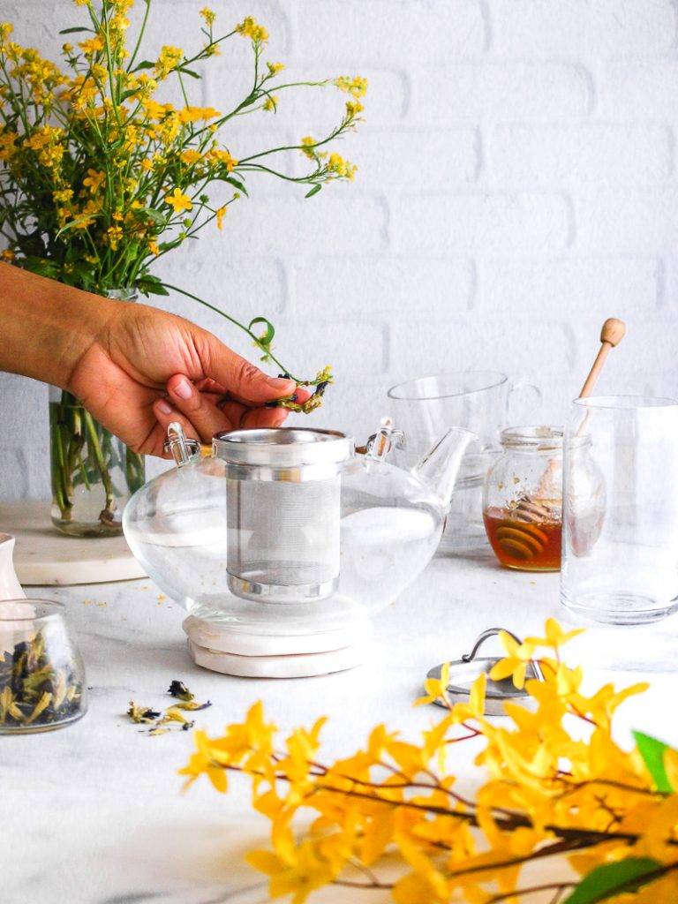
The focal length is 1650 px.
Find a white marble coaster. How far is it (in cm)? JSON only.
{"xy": [274, 637], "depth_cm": 86.2}
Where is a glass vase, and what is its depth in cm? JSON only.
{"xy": [89, 466], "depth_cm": 111.3}
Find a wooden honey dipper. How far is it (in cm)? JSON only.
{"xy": [532, 509], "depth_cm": 108.3}
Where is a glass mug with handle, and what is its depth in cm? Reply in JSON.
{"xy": [471, 414], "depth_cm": 113.6}
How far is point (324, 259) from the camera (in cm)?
127.3
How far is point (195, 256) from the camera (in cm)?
125.8
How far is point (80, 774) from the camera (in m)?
0.757
